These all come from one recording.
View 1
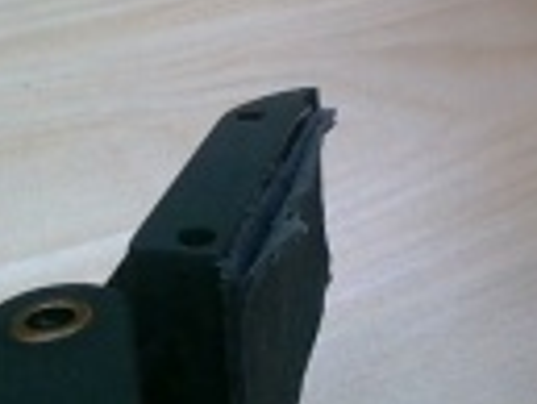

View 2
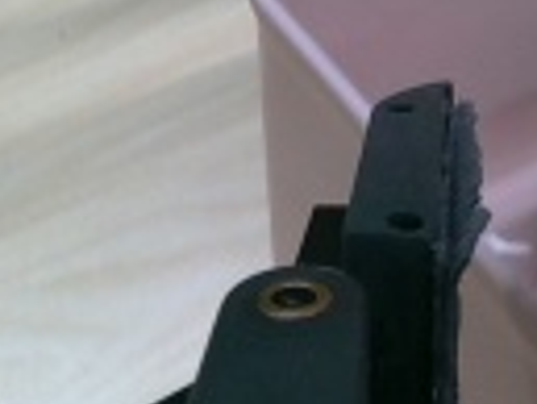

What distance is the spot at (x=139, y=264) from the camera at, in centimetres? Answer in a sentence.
Relative to the camera, the spot at (x=139, y=264) sits at a depth of 27.6 centimetres.
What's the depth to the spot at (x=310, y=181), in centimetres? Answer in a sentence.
Looking through the camera, the spot at (x=310, y=181) is about 17.8 centimetres away.
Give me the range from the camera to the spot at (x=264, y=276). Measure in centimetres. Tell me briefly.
The spot at (x=264, y=276) is at a depth of 7.6 centimetres.
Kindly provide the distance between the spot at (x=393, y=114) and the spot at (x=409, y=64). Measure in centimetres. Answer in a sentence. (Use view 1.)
The direct distance between the spot at (x=393, y=114) and the spot at (x=409, y=64) works out to 1.7 centimetres.
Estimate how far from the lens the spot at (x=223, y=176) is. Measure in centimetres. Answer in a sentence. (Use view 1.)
Looking through the camera, the spot at (x=223, y=176) is about 8.6 centimetres away.
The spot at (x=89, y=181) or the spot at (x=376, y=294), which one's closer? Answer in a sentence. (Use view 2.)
Of the two, the spot at (x=376, y=294) and the spot at (x=89, y=181), the one nearest the camera is the spot at (x=376, y=294).
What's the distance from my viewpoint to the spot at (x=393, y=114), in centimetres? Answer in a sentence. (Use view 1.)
The range from the camera to the spot at (x=393, y=114) is 20.6 centimetres.
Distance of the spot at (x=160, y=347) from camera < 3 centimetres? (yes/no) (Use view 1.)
no
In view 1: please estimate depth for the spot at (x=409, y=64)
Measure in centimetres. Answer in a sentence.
The distance from the camera to the spot at (x=409, y=64) is 21.5 centimetres.
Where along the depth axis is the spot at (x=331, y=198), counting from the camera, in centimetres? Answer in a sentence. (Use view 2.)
Relative to the camera, the spot at (x=331, y=198) sits at a depth of 17.0 centimetres.
